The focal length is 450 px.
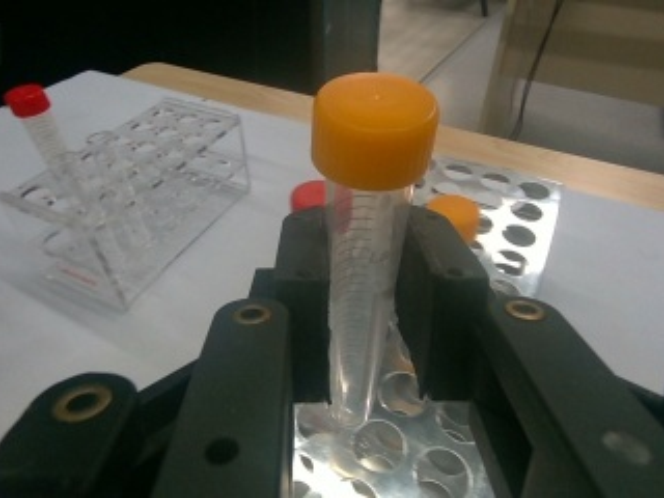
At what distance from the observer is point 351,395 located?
12.9 cm

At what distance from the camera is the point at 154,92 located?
0.556m

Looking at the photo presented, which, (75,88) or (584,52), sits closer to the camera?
(75,88)

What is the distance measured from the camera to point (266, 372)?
0.061 metres

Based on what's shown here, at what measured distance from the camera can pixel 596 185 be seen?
1.454 ft

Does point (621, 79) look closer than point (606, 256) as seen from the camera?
No

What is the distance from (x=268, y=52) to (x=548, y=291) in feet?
4.537

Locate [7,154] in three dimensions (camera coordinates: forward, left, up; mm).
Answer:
(451, 329, 96)

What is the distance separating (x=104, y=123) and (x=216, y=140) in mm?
242

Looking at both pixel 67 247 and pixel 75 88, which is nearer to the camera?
pixel 67 247

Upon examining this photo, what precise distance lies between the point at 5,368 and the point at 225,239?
0.533 feet

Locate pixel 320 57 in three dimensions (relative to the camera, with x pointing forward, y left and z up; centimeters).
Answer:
(157.7, 4.0, 67.3)

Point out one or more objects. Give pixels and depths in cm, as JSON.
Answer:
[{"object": "orange-capped tube", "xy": [368, 231], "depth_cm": 8.0}]

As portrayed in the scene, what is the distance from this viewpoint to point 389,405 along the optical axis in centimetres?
17.3

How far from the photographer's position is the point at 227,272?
32.8cm

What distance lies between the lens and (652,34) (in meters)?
1.230

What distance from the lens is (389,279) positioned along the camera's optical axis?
3.62 inches

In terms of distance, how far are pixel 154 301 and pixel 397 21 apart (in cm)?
311.5
